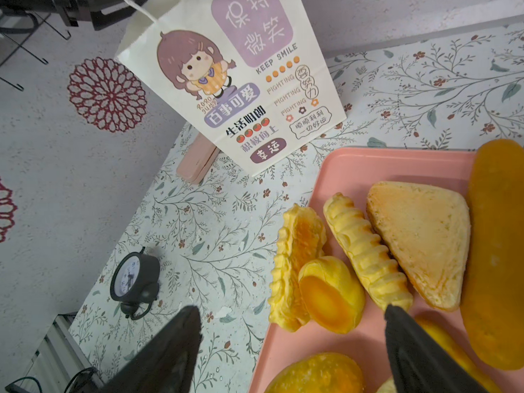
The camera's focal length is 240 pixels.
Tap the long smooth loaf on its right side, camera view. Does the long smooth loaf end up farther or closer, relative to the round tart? closer
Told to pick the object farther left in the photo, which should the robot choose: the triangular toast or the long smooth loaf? the triangular toast
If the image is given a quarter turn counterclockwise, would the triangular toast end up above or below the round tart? above
